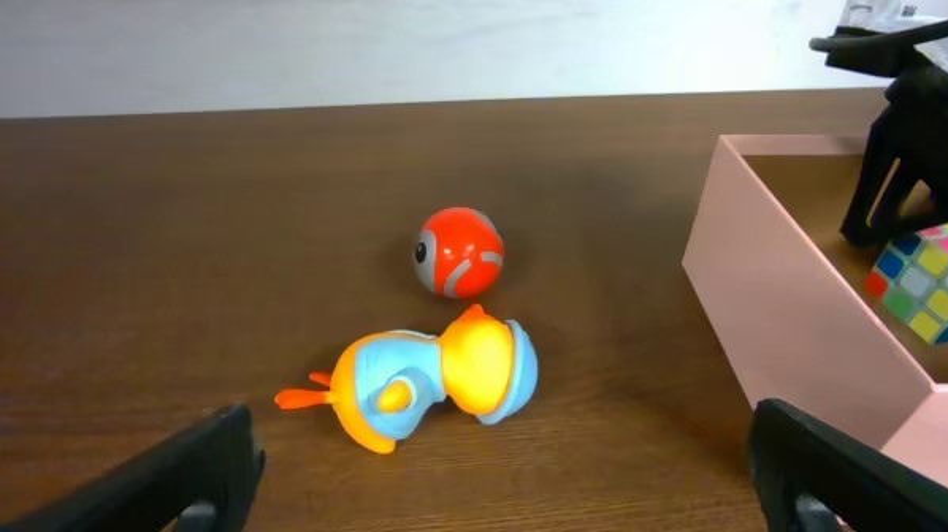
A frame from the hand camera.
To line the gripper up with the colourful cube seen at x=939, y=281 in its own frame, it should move 25.2 cm right and 7.6 cm down.
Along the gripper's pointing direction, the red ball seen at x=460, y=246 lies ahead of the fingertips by 20.8 cm.
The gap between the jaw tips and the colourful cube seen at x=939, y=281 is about 32.4 cm.
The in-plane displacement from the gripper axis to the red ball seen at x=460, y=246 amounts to 3.0 cm left and 6.3 cm down.
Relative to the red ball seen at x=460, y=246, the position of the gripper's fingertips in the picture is lower.
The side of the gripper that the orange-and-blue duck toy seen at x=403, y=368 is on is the left.
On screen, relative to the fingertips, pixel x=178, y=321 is higher.
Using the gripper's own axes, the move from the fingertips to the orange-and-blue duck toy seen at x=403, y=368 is 4.9 cm left, 8.2 cm down and 11.8 cm forward.
